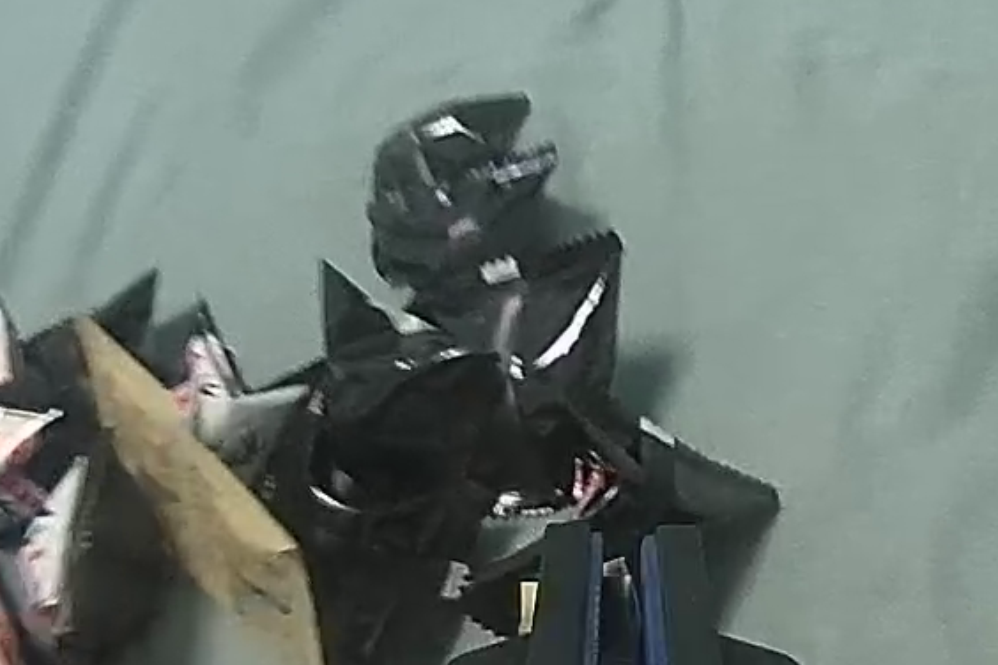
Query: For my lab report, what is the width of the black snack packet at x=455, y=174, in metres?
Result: 0.051 m
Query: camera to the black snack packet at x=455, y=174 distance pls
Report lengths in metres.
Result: 0.316 m
